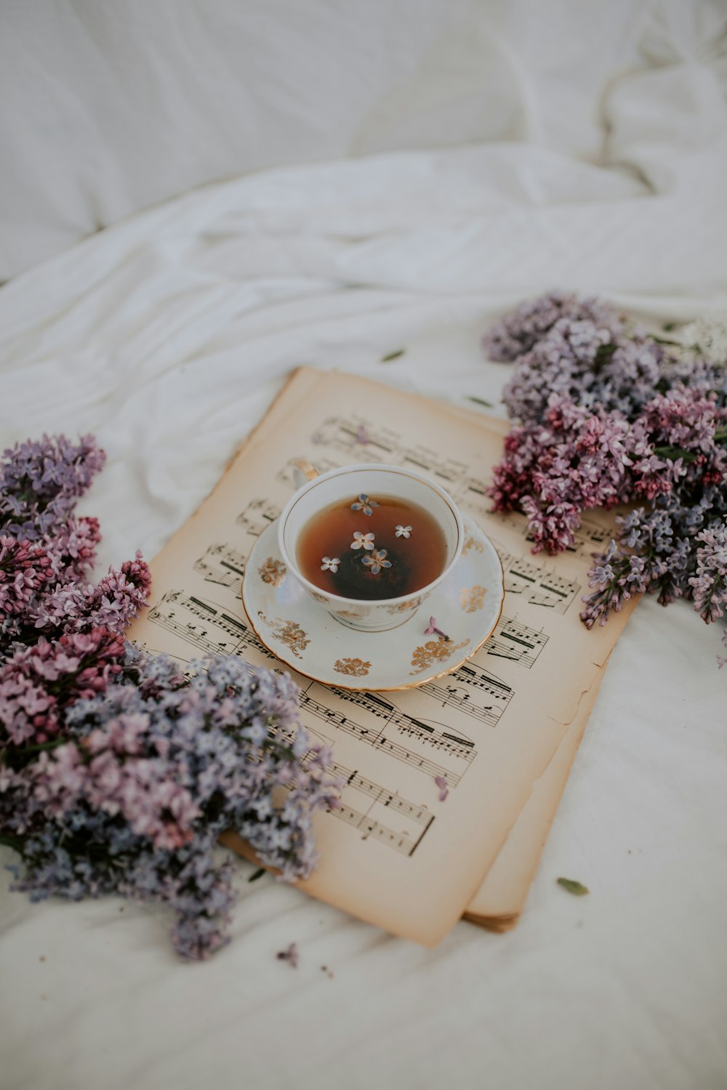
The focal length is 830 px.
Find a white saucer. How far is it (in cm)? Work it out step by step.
Location: (375, 650)
Edges: (251, 623), (499, 615)
Size in pixels = sqrt((499 - 251)^2 + (623 - 615)^2) = 248 px
True size: about 12.7 cm
Distance from the camera = focal length * true size / size in pixels = 830 * 12.7 / 248 = 42.5 cm
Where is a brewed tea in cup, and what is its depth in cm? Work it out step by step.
Location: (369, 542)
Edges: (278, 538), (461, 544)
Size in pixels = sqrt((461 - 278)^2 + (544 - 538)^2) = 183 px
True size: about 9.6 cm
Distance from the camera = focal length * true size / size in pixels = 830 * 9.6 / 183 = 43.5 cm
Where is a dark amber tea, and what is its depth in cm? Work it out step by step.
Location: (371, 548)
Edges: (298, 549), (446, 546)
Size in pixels = sqrt((446 - 298)^2 + (549 - 546)^2) = 148 px
True size: about 7.8 cm
Distance from the camera = focal length * true size / size in pixels = 830 * 7.8 / 148 = 43.7 cm
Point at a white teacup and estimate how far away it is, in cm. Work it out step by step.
Location: (350, 490)
Edges: (298, 471), (432, 588)
Size in pixels = sqrt((432 - 298)^2 + (588 - 471)^2) = 178 px
True size: about 9.4 cm
Distance from the camera = focal length * true size / size in pixels = 830 * 9.4 / 178 = 43.8 cm
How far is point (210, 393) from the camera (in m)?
0.578
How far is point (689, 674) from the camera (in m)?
0.439
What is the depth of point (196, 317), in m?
0.593
